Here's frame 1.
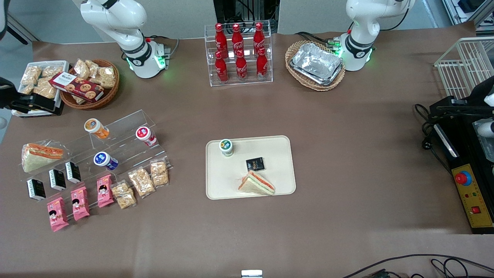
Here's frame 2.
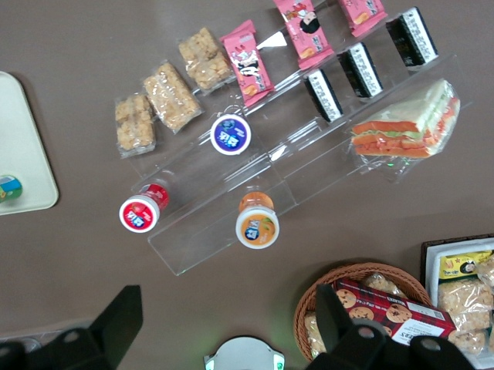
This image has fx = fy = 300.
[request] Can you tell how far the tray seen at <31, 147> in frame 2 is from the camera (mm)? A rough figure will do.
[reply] Approximately 577 mm.
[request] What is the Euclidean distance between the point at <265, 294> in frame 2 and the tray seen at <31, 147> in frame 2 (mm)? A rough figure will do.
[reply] Approximately 571 mm.
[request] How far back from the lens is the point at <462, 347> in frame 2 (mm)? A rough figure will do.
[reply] Approximately 649 mm.
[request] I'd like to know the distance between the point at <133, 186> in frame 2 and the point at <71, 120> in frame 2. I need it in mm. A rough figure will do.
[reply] Approximately 169 mm.
